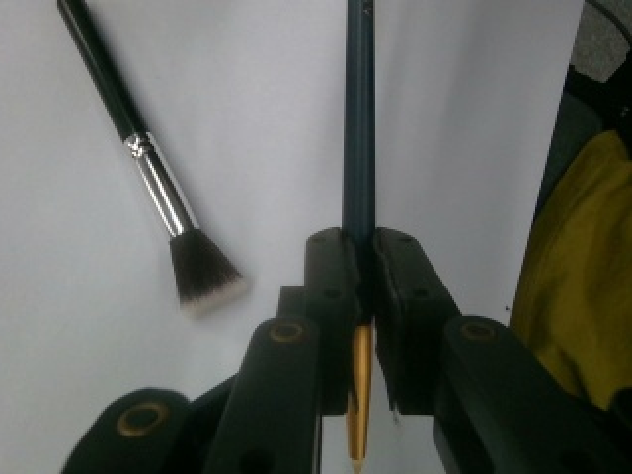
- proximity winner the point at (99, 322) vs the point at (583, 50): The point at (99, 322).
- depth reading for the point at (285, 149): 18.6 centimeters.
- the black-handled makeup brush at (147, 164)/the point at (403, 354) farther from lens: The black-handled makeup brush at (147, 164).
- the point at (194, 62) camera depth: 18.9 centimeters.
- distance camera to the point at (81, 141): 17.8 centimeters.
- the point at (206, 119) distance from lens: 18.5 centimeters.
